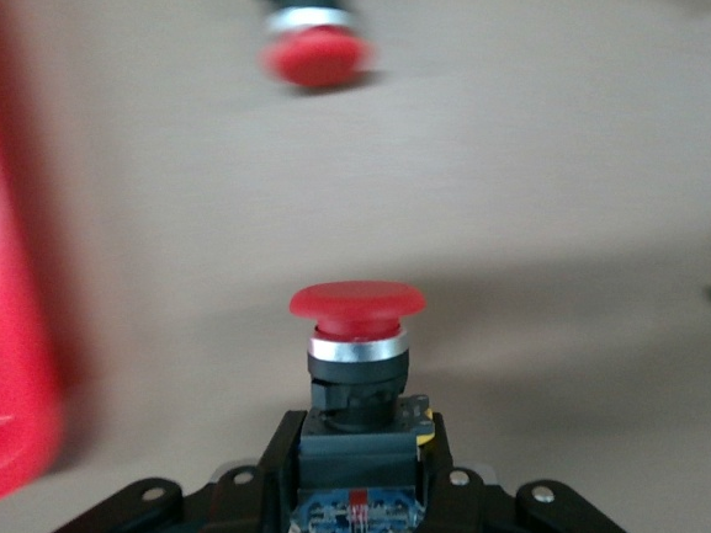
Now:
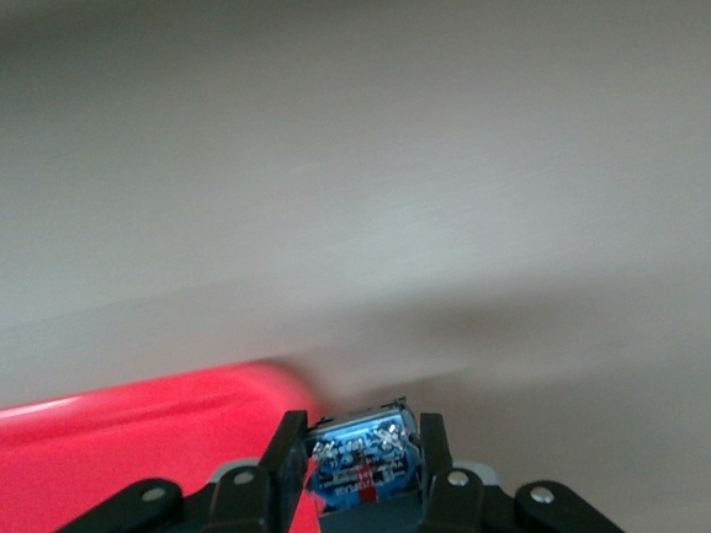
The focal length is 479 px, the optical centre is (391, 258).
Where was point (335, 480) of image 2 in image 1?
moved
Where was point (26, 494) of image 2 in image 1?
out of view
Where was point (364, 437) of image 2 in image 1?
moved
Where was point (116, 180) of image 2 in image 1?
out of view
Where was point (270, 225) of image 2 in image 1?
out of view
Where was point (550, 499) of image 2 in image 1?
on the gripper
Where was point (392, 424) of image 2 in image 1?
moved
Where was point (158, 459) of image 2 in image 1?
out of view
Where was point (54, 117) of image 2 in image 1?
out of view
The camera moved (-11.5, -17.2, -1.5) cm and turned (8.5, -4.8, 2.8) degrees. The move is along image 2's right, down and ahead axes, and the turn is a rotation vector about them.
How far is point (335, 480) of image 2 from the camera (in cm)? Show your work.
Same point in image 1: it moved, so can't triangulate
Estimated depth: about 14.0 cm
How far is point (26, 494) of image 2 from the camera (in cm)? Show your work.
Same point in image 1: out of view, so can't triangulate
Estimated depth: about 25.8 cm
